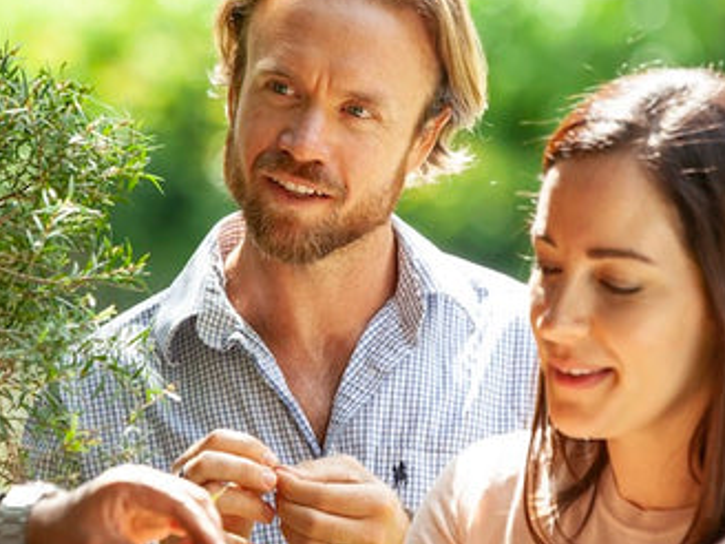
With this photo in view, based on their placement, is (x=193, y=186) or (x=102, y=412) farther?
(x=193, y=186)

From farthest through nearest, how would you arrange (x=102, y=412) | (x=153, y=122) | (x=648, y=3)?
(x=648, y=3)
(x=153, y=122)
(x=102, y=412)

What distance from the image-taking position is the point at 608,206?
2637 millimetres

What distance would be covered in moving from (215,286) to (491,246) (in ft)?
28.1

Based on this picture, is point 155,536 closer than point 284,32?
Yes

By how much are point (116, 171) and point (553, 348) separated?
0.75 m

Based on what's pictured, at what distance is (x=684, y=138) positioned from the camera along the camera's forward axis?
2.64 m

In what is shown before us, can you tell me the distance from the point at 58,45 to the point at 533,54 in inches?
107

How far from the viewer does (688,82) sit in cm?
272

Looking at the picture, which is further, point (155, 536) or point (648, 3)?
point (648, 3)

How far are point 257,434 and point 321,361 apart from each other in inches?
7.4

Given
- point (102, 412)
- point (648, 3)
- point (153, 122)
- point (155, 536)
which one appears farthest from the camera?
point (648, 3)

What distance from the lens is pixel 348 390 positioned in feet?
11.3

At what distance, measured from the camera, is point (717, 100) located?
8.84 ft

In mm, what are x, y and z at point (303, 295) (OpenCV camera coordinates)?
(-95, 37, 3533)

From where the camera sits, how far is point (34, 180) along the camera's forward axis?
3019 mm

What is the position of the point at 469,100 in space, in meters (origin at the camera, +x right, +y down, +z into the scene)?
(0.18, -0.29, 3.72)

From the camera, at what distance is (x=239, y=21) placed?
3736mm

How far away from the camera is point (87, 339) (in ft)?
9.91

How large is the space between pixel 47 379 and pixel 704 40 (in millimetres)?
10934

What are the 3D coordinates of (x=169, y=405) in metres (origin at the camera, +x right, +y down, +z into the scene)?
(-0.30, 0.21, 3.41)

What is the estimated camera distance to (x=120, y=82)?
12.2 meters

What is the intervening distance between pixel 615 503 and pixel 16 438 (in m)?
0.84
